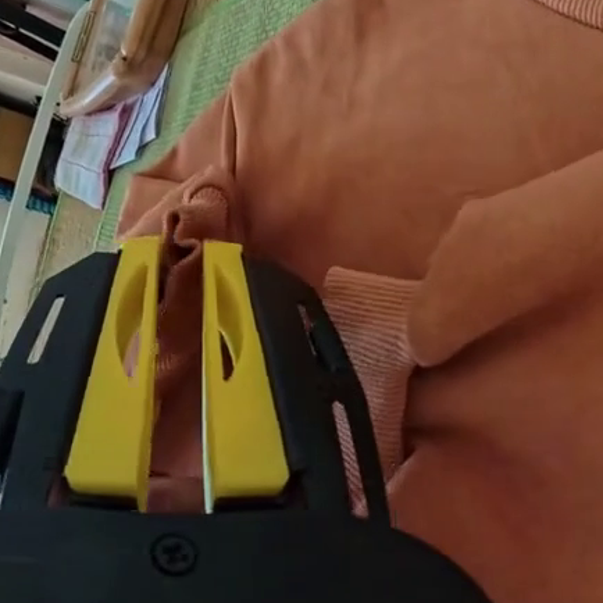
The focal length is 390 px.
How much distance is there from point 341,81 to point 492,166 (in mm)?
109

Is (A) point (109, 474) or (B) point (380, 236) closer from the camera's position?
(A) point (109, 474)

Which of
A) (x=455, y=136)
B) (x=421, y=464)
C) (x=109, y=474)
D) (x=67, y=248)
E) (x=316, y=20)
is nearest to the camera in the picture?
(x=109, y=474)

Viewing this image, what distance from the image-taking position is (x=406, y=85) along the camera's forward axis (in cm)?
18.7

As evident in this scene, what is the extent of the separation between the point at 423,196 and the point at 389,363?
0.277 feet

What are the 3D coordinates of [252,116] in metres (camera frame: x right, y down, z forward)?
(-0.030, -0.131, 0.258)

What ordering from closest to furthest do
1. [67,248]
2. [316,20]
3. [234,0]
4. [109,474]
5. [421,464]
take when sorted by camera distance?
[109,474], [421,464], [316,20], [234,0], [67,248]

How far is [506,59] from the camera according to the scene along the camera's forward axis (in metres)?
0.150

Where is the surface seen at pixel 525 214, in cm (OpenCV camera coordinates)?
(6.9, -2.3, 10.9)

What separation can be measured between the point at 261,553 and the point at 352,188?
18.7cm

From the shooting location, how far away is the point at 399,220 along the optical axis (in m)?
0.188

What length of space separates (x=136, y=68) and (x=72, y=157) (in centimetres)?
28.4

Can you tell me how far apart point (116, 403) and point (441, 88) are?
0.638ft

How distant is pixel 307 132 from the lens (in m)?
0.230

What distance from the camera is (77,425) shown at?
0.203ft

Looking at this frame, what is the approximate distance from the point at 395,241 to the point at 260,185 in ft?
0.349

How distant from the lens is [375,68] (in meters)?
0.200

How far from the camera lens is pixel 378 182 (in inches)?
7.78

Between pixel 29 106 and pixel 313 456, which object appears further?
pixel 29 106

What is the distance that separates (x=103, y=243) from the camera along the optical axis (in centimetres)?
46.9

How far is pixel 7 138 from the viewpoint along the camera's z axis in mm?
1541

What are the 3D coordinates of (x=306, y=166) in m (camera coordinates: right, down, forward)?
(0.005, -0.081, 0.229)

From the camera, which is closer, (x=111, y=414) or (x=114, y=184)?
(x=111, y=414)
